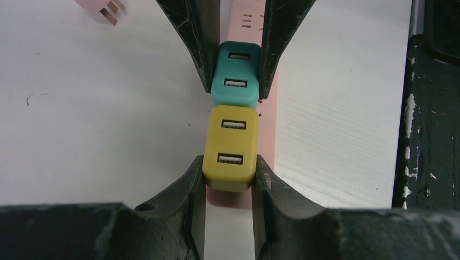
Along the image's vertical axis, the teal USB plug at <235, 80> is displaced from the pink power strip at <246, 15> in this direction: down.
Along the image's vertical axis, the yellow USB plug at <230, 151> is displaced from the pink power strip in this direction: down.
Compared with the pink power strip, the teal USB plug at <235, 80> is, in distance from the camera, closer.
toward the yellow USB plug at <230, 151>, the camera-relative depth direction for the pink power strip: closer
